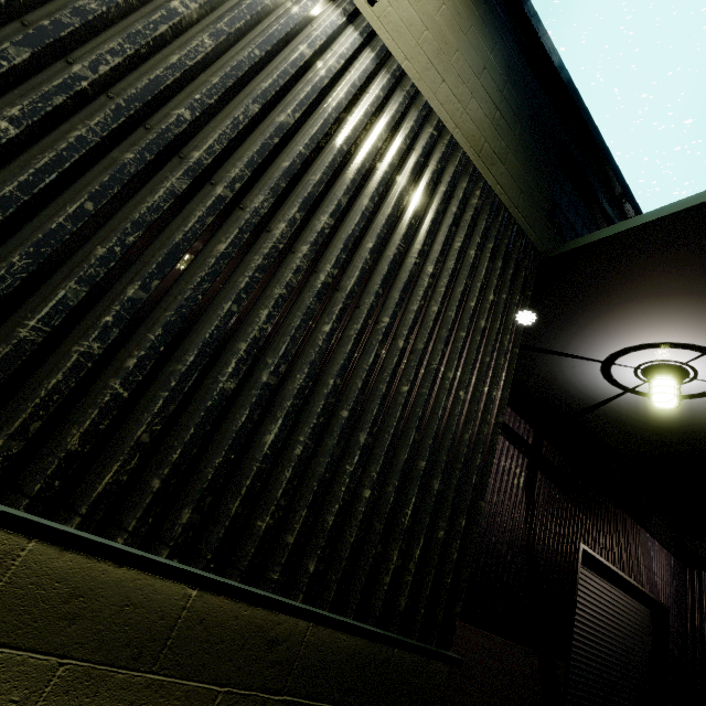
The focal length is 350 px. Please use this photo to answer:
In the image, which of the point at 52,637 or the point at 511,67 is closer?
the point at 52,637

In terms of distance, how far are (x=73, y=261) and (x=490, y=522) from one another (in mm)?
6149

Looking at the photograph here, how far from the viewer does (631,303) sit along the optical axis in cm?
355

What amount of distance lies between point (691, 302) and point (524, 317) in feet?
7.73

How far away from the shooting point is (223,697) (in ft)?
4.63

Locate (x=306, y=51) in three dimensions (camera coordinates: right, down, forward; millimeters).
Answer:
(-289, -1858, 2174)

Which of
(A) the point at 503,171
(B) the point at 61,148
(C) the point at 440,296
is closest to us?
(B) the point at 61,148

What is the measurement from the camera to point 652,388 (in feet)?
13.9

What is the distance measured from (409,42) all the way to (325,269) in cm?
225

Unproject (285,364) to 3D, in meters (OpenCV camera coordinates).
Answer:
(-0.34, 0.06, 1.78)

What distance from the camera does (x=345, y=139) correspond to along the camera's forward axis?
88.9 inches

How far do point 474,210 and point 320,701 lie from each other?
336cm

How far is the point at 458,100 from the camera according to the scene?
10.2 feet

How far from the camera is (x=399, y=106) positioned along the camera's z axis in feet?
8.63

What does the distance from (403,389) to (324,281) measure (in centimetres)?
82

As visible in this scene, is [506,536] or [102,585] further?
[506,536]

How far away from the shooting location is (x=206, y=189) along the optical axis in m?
1.68

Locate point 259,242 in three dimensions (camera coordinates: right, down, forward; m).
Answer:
(-0.48, -0.57, 1.80)

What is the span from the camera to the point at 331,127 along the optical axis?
2201 millimetres

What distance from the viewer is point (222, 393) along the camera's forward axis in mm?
1583

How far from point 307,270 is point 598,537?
9.05 m

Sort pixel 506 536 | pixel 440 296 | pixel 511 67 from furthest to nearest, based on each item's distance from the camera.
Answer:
pixel 506 536
pixel 511 67
pixel 440 296

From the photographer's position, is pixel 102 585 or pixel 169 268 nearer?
pixel 102 585
